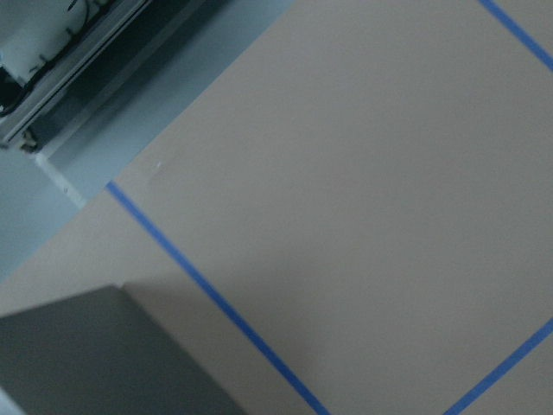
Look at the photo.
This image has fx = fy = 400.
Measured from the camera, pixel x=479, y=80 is 14.4 in away.
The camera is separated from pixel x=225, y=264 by 15.4 in.
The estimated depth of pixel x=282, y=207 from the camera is 15.2 in.
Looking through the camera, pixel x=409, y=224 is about 15.0 in away.
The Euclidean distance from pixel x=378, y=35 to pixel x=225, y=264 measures 10.2 in.
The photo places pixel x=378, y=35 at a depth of 14.5 in.
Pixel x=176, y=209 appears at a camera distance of 15.4 in.
